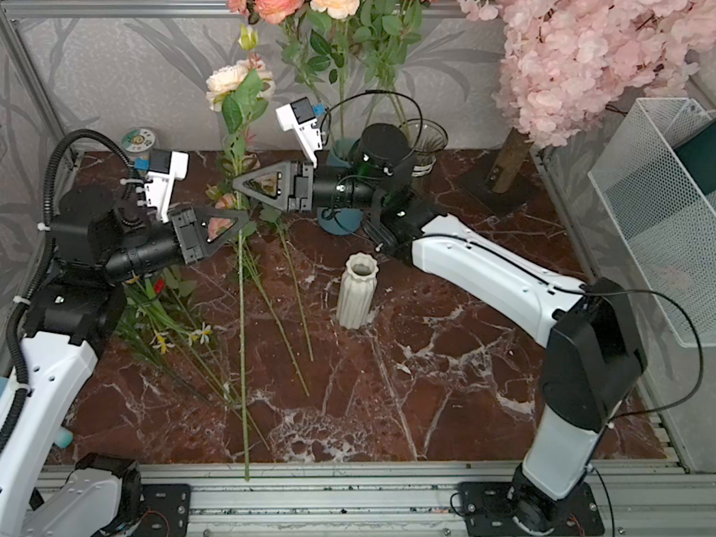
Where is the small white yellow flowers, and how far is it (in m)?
(158, 343), 0.854 m
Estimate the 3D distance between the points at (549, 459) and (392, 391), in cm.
29.7
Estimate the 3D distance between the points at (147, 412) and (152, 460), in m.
0.077
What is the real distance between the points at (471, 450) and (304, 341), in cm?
32.3
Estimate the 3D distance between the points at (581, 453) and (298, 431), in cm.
42.2
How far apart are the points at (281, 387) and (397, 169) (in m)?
0.487
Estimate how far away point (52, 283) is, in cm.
54.7
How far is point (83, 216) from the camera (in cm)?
51.1
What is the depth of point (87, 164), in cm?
122.3
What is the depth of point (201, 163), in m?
1.212
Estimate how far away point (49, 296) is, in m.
0.523
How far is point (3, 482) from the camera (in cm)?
40.9
